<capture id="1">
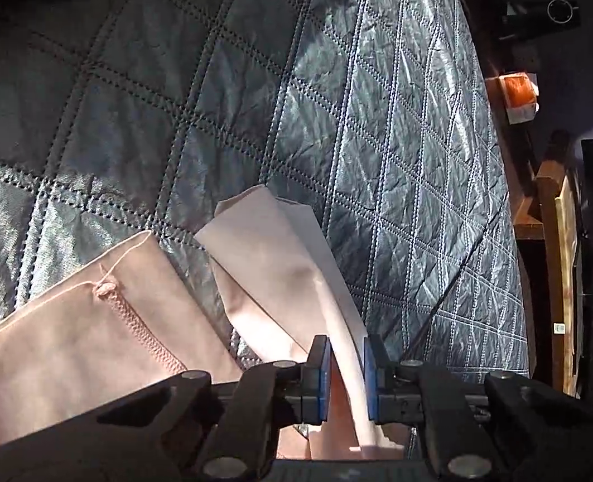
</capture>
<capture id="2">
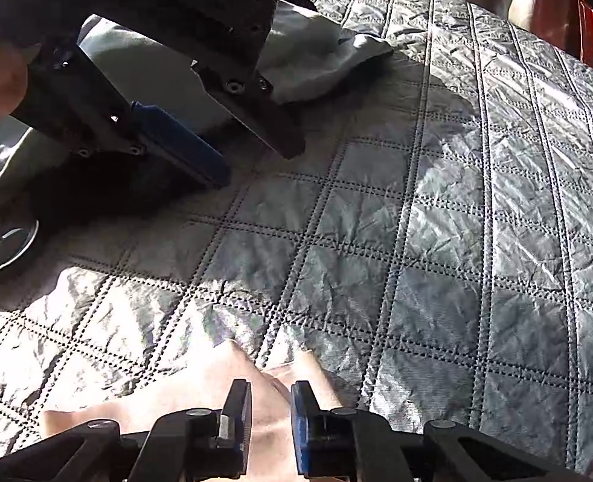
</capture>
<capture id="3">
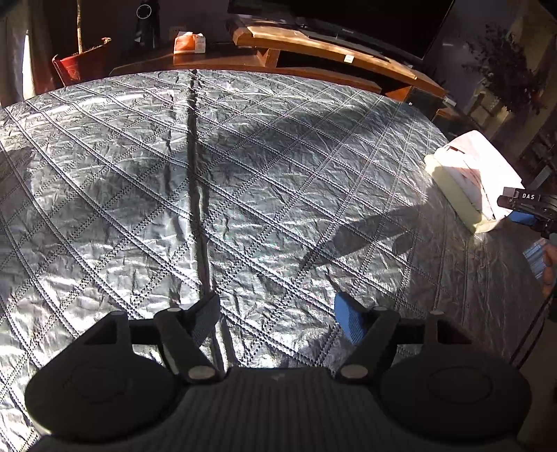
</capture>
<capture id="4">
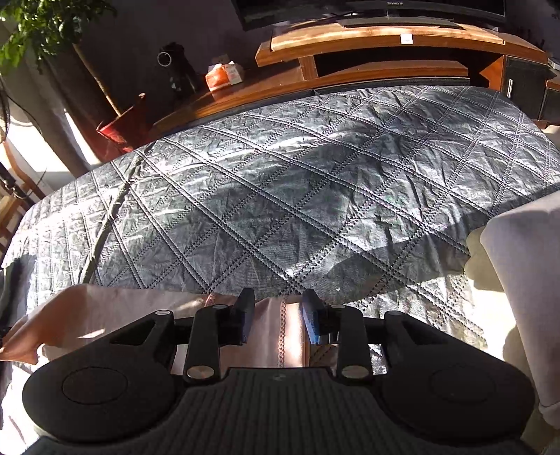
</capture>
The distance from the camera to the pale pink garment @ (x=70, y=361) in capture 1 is 13.2 centimeters.
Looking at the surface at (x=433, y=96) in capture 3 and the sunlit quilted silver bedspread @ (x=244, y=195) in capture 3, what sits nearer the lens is the sunlit quilted silver bedspread @ (x=244, y=195) in capture 3.
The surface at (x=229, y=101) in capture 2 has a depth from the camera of 15.8 centimeters.
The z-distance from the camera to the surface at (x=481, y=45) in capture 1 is 82.9 centimeters.
